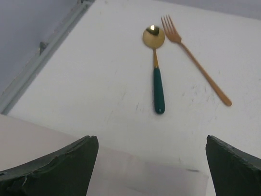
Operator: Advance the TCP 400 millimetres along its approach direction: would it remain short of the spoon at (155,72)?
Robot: No
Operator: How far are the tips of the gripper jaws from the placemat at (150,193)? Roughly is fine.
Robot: 4 inches
